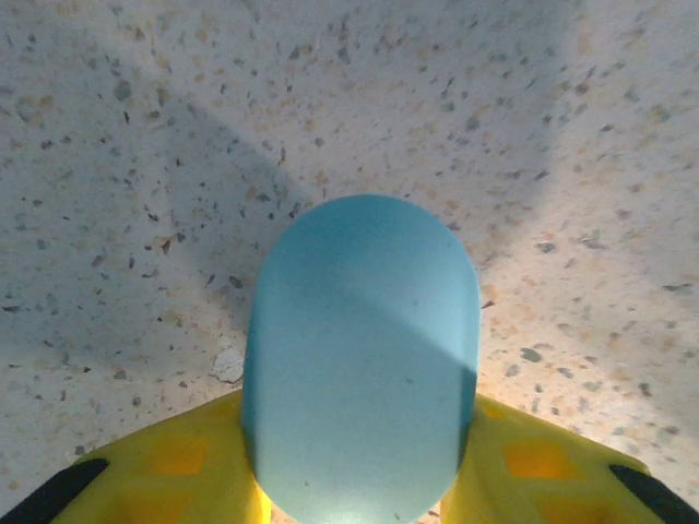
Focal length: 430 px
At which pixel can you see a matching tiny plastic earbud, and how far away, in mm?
I can't spot any matching tiny plastic earbud.
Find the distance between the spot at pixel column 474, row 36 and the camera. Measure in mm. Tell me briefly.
The camera is separated from the spot at pixel column 474, row 36 by 105 mm.
